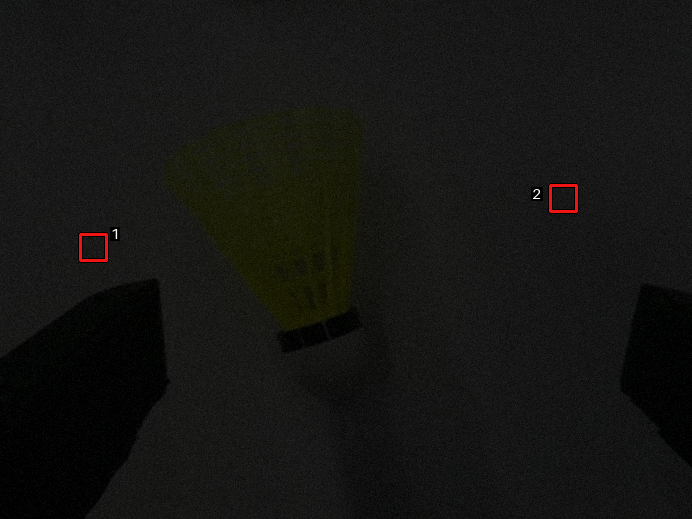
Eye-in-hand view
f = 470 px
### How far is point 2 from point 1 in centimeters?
17.9

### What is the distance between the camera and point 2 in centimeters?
17.5

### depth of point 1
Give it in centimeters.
18.0

